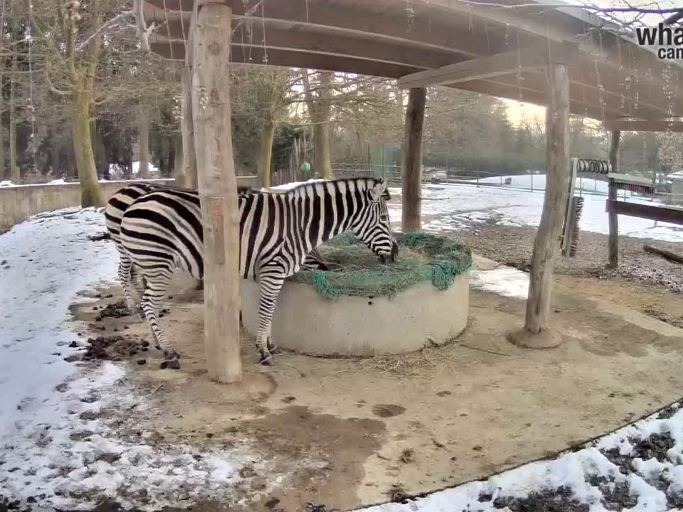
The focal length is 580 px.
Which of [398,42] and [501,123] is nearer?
[398,42]

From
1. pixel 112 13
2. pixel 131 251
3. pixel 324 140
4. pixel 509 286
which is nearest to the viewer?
pixel 131 251

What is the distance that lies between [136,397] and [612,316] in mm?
5800

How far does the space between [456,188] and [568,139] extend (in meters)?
20.7

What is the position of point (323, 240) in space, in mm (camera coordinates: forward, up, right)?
(6066, 168, -194)

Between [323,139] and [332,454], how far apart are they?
1597 cm

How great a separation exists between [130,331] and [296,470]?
3.55 meters

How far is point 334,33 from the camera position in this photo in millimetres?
6593

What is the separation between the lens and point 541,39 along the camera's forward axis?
20.4 feet

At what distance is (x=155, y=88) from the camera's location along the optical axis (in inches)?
587

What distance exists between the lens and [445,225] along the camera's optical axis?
52.3 ft

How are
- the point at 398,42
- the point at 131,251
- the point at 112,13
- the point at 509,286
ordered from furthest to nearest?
1. the point at 112,13
2. the point at 509,286
3. the point at 398,42
4. the point at 131,251

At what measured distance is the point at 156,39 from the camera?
6755 mm

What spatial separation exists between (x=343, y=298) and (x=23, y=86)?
1880 cm

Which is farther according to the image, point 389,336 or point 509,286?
point 509,286

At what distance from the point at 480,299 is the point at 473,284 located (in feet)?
3.13

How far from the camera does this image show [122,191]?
6620mm

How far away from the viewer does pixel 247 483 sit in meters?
3.53

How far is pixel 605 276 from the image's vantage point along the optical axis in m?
9.93

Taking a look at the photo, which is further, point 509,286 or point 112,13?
point 112,13

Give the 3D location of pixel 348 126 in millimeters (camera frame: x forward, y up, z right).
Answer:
(18502, 4133, 224)

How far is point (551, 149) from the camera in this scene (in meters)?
6.29

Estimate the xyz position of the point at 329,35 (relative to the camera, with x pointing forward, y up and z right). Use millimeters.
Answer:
(6742, 2568, -149)
